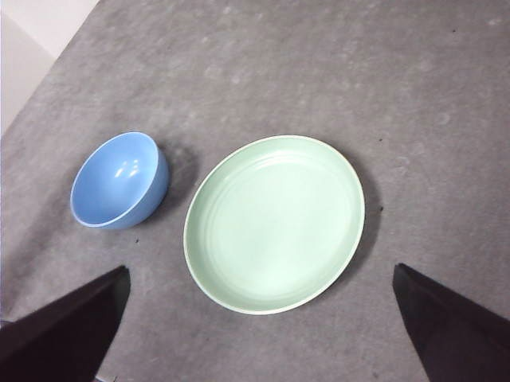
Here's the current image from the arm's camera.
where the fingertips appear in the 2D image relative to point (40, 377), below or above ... above
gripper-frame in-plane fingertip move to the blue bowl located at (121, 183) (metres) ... left: 0.200 and down: 0.106
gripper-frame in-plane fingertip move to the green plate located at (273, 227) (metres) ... right: 0.013 and down: 0.106
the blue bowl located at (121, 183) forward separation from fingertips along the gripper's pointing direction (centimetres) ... 38.1
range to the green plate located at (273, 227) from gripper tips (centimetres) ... 26.5
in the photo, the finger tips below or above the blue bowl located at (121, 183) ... below
